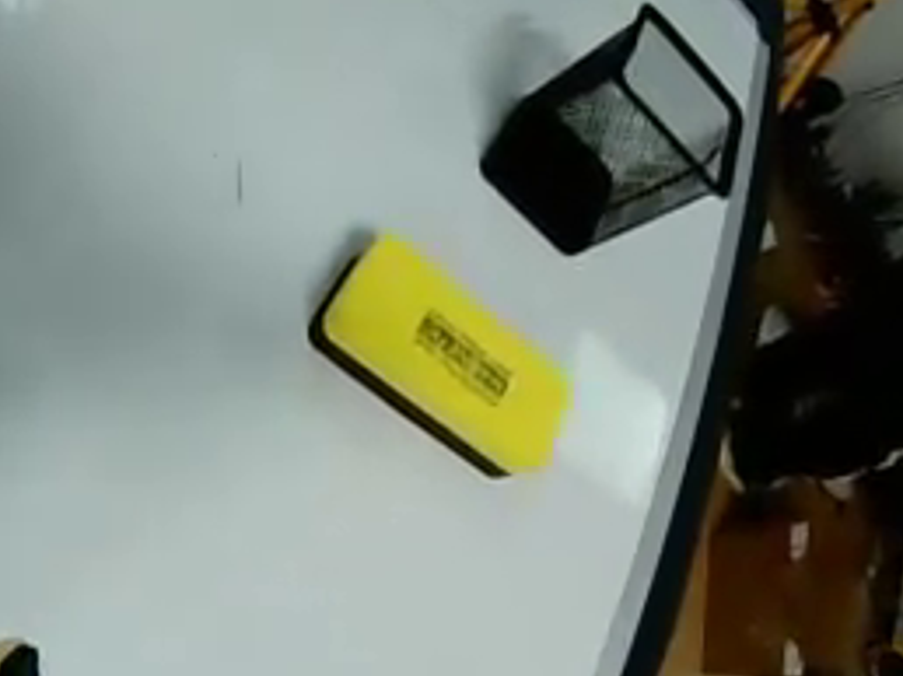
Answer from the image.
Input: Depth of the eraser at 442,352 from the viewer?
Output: 28.9 cm
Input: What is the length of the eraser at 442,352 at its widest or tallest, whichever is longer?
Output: 11.2 cm
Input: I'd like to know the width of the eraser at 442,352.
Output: 5.5 cm
